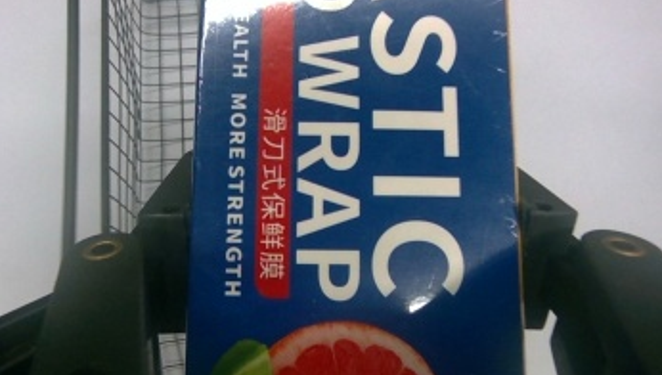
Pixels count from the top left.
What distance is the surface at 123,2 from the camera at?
around 27.5 cm

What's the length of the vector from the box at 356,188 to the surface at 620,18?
around 37.0 cm

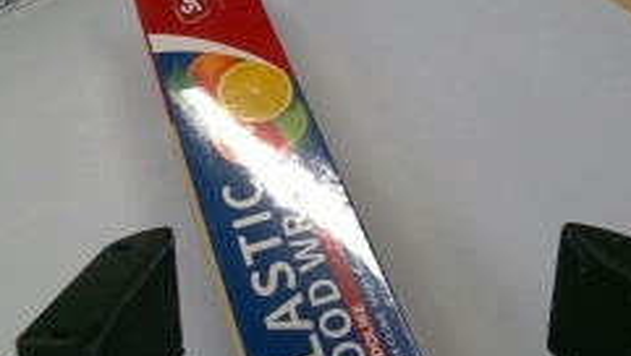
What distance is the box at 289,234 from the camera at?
around 18.7 cm

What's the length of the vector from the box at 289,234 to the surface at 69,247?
around 11.4 cm

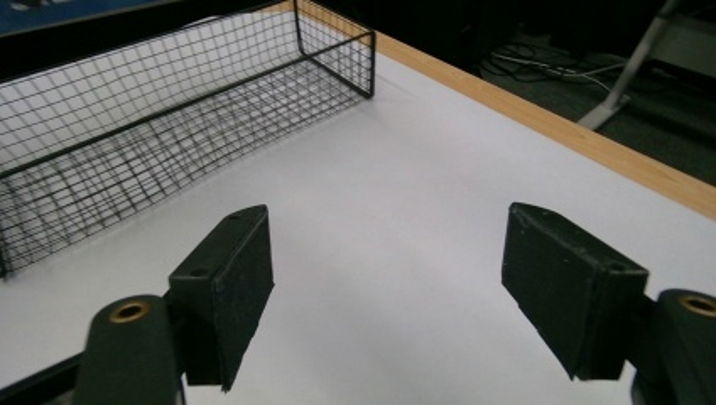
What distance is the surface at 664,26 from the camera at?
around 122.1 cm

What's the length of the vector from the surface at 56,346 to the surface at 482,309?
around 28.3 cm

